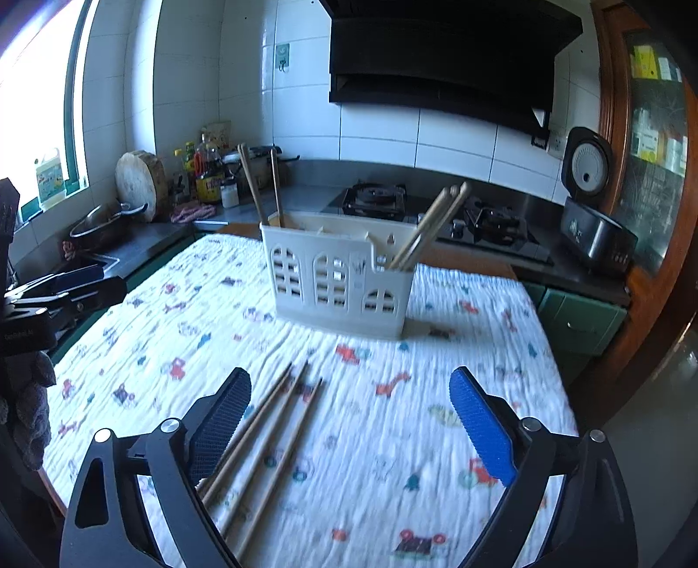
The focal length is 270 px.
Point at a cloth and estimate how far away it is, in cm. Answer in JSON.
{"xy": [386, 482], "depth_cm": 20.4}
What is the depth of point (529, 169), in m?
0.86
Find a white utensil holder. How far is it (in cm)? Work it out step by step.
Position in the image: (330, 278)
Opposite edges: (268, 265), (411, 282)
Size in the image = sqrt((411 - 268)^2 + (282 - 265)^2) = 144 px
Actual size ≈ 18.3 cm
Distance from the camera = focal length * actual size / size in the image = 270 * 18.3 / 144 = 34.3 cm
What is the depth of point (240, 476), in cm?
19.8
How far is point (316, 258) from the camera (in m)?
0.31
